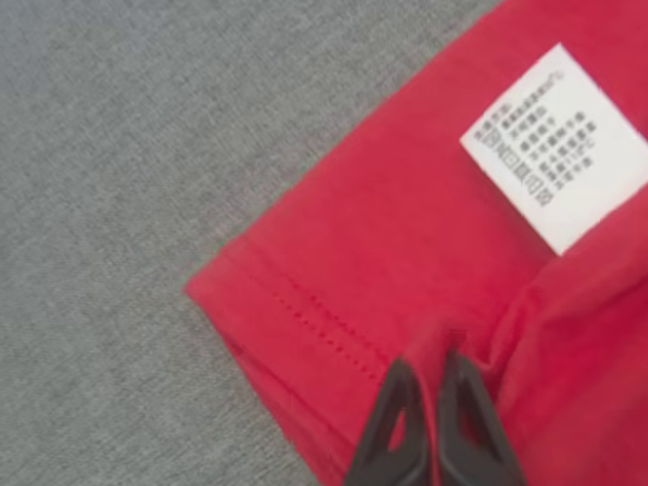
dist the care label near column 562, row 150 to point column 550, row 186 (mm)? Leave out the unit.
7
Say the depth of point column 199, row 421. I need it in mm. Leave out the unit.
142
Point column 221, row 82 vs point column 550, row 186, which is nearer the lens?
point column 550, row 186
